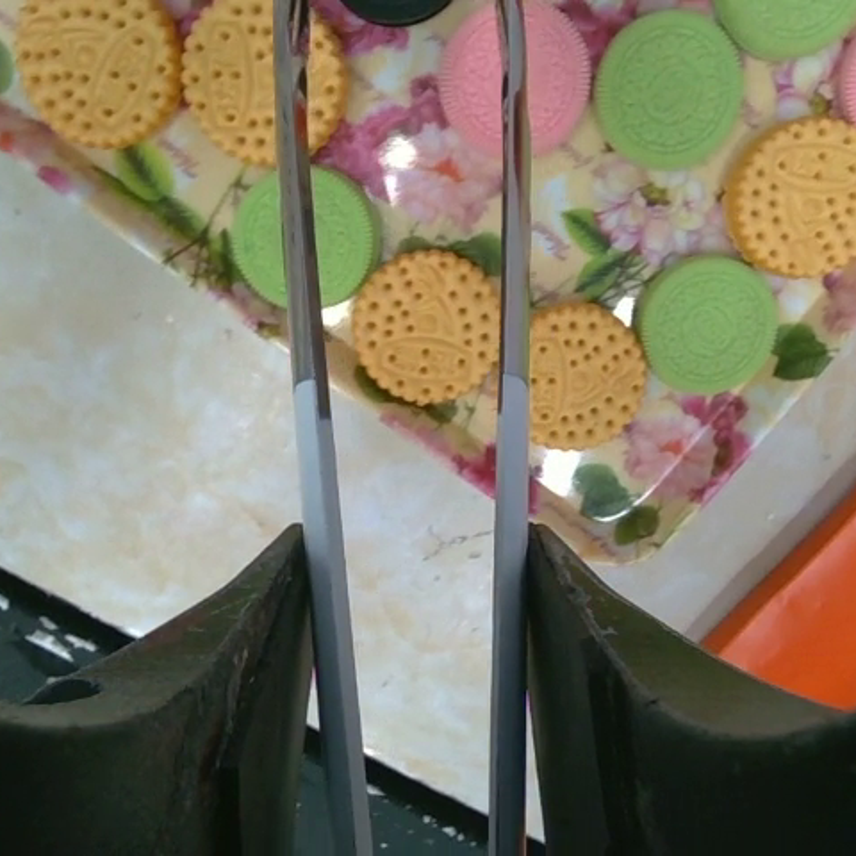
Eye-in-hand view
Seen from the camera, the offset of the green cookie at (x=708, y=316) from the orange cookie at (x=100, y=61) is 183 millimetres right, 71 millimetres down and 23 millimetres forward.
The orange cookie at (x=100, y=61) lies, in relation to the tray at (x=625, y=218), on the left side of it in the image.
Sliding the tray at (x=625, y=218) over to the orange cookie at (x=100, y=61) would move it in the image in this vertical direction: up.
